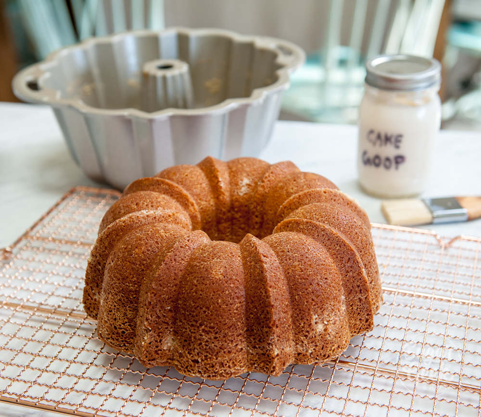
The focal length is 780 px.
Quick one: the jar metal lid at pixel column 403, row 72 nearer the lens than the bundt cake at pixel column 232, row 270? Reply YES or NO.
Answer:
NO
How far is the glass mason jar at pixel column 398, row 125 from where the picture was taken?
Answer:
73.6 cm
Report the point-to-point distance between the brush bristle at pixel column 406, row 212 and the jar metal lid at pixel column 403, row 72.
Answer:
13.4 cm
